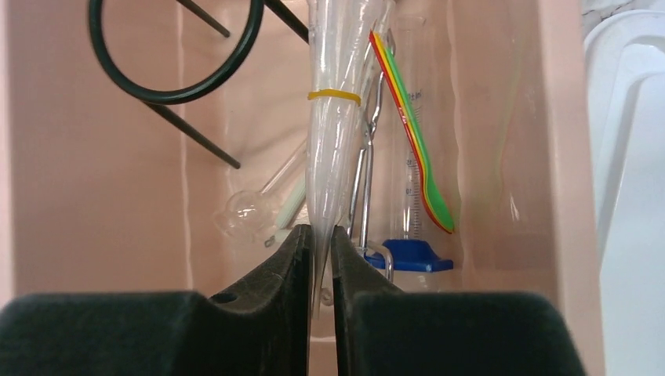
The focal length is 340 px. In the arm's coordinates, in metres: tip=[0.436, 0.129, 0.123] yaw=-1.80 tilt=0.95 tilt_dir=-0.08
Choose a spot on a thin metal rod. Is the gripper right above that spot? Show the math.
Thin metal rod: at (211, 23)
Where the gripper would land: (322, 233)
Gap right in the image ≈ -0.099 m
Gap up in the image ≈ 0.146 m
Image right, in the arm's axes = (cos(yaw), sin(yaw)) = (cos(-1.80), sin(-1.80)) = (-0.227, -0.974)
Image up, in the arm's axes = (-sin(yaw), cos(yaw)) = (0.974, -0.227)
Move = gap right × image right + gap up × image up = -0.099 × (-0.227, -0.974) + 0.146 × (0.974, -0.227) = (0.165, 0.063) m
Target = tip + move = (0.436, 0.129) + (0.165, 0.063) = (0.601, 0.192) m
Length of the move = √(0.165² + 0.063²) = 0.177 m
Lined up (within 0.02 m)? 0.177 ≥ 0.02, so no
